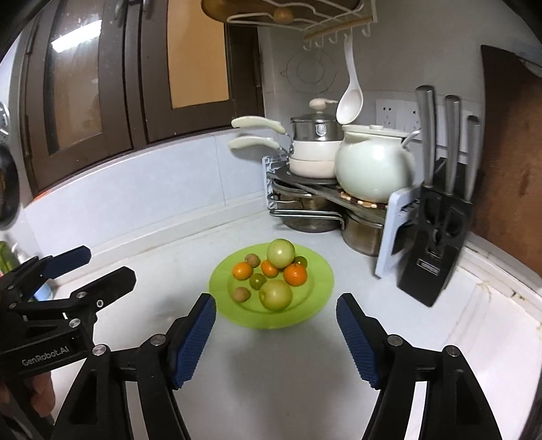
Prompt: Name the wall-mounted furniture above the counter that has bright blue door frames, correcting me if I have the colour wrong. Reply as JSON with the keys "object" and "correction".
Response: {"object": "cabinet", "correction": "The door frames are dark brown, not bright blue."}

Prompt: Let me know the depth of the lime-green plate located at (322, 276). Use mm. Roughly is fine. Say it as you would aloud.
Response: Three hundred sixty-seven millimetres

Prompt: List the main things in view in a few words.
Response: Fruit on a plate, pots, ladle, knives, cabinets

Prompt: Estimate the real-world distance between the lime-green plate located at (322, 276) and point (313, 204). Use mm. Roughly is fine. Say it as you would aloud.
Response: One hundred eighty-four millimetres

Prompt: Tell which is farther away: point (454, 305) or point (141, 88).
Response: Point (141, 88)

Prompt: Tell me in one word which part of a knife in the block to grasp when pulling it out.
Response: Handle

